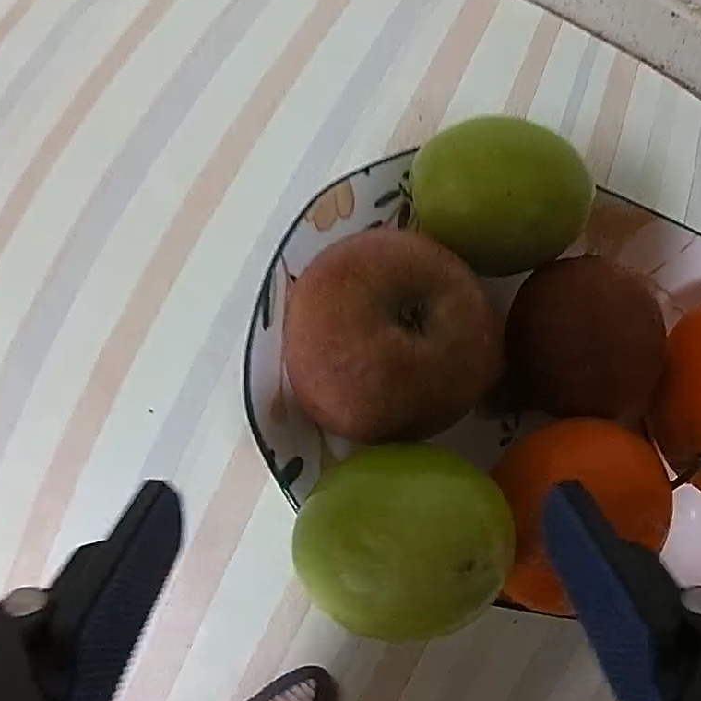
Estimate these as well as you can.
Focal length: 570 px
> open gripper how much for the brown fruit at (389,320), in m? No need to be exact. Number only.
0.06
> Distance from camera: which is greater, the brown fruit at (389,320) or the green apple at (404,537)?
brown fruit
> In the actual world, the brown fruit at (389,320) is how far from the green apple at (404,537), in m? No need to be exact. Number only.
0.05
